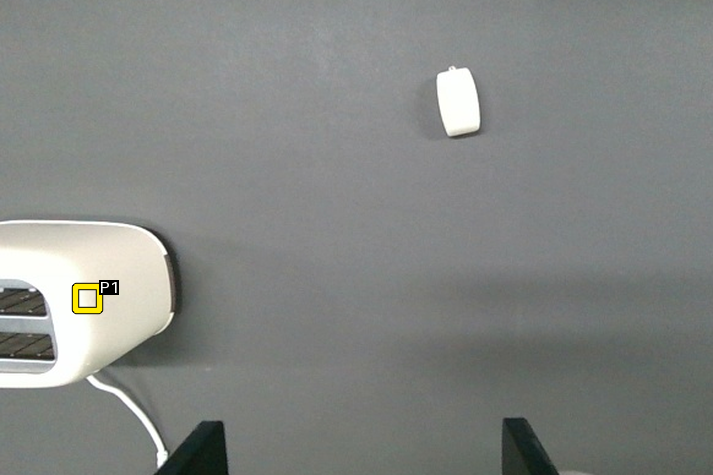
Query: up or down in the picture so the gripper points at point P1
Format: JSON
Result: {"answer": "up"}
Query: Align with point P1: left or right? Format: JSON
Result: {"answer": "left"}
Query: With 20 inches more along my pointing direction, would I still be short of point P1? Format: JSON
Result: {"answer": false}
